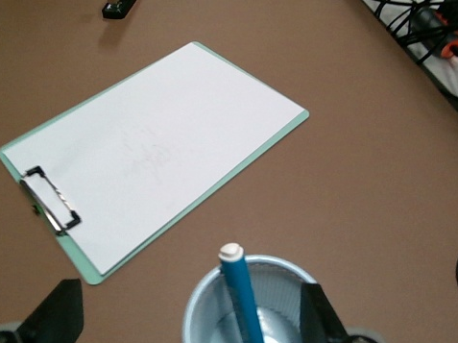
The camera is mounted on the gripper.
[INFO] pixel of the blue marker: (245,323)
